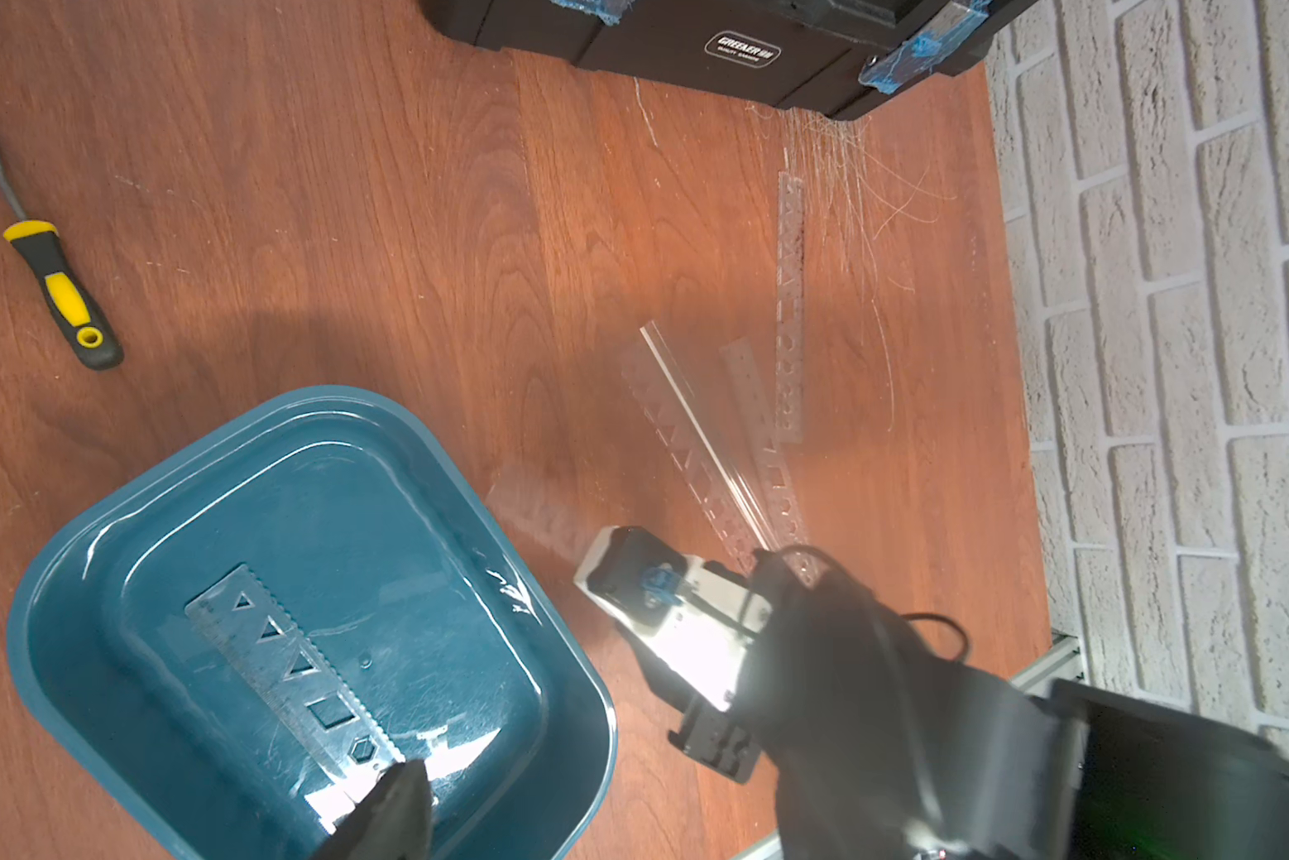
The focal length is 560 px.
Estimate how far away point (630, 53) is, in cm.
36.6
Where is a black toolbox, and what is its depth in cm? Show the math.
Location: (767, 26)
Opposite edges: (445, 34), (993, 34)
Span in pixels = 993 - 445 = 548 px
Real span: about 36.5 cm
Depth = focal length * real span / span in pixels = 560 * 36.5 / 548 = 37.3 cm
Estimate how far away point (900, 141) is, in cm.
55.2
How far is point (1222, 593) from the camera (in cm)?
55.1
